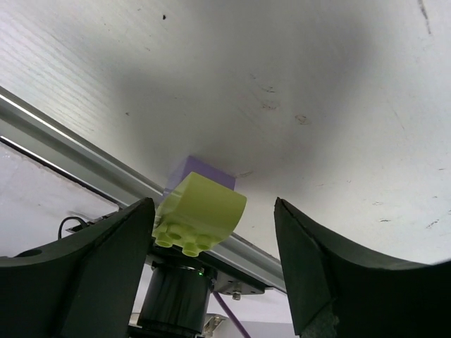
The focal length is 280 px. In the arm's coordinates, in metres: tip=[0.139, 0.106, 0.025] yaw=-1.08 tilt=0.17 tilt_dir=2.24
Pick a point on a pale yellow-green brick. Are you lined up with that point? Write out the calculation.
Pale yellow-green brick: at (201, 210)
Where the gripper would land: (214, 203)
Offset right in the image ≈ -0.002 m
Offset up in the image ≈ 0.015 m, ignoring height (the point only appears below the landing spot because of the viewpoint)
Image right, in the arm's axes = (cos(yaw), sin(yaw)) = (cos(-1.08), sin(-1.08)) = (0.471, -0.882)
Image up, in the arm's axes = (-sin(yaw), cos(yaw)) = (0.882, 0.471)
Move = offset right * image right + offset up * image up = -0.002 * (0.471, -0.882) + 0.015 * (0.882, 0.471) = (0.012, 0.009) m
Goal = tip + move = (0.139, 0.106) + (0.012, 0.009) = (0.151, 0.115) m
Length of the move = sqrt(0.012^2 + 0.009^2) = 0.015 m
Lined up (within 0.02 m)? 0.015 < 0.02, so yes
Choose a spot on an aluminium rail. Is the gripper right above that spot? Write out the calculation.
Aluminium rail: at (63, 140)
Where the gripper would land: (214, 203)
Offset right in the image ≈ -0.092 m
Offset up in the image ≈ 0.013 m
Image right, in the arm's axes = (cos(yaw), sin(yaw)) = (cos(-1.08), sin(-1.08)) = (0.471, -0.882)
Image up, in the arm's axes = (-sin(yaw), cos(yaw)) = (0.882, 0.471)
Move = offset right * image right + offset up * image up = -0.092 * (0.471, -0.882) + 0.013 * (0.882, 0.471) = (-0.032, 0.087) m
Goal = tip + move = (0.139, 0.106) + (-0.032, 0.087) = (0.107, 0.193) m
Length of the move = sqrt((-0.032)^2 + 0.087^2) = 0.093 m
Lined up (within 0.02 m)? 0.093 >= 0.02, so no
